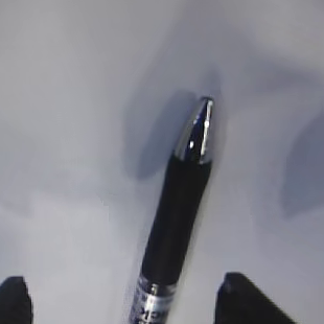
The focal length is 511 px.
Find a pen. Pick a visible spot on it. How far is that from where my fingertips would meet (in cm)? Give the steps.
Where the fingertips would meet: pixel (119, 289), depth ≈ 12.1 cm
Pen: pixel (166, 276), depth ≈ 14.4 cm
Forward = object depth − fingertip depth = 14.4 − 12.1 = 2.3 cm
Right of the fingertips ≈ 1.3 cm
Down from the fingertips ≈ 0.1 cm
Distance = √(forward² + right² + down²) = √(2.3² + 1.3² + 0.1²) = 2.6 cm
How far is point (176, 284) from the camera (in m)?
0.148
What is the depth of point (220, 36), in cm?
12.6
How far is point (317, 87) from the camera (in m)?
0.126
